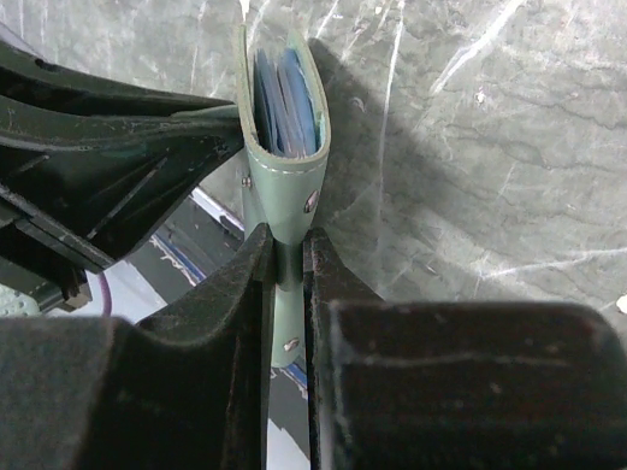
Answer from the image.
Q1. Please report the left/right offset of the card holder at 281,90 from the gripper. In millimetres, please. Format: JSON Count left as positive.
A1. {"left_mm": 7}

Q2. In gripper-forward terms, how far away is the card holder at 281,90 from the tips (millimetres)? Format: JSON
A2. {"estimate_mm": 32}

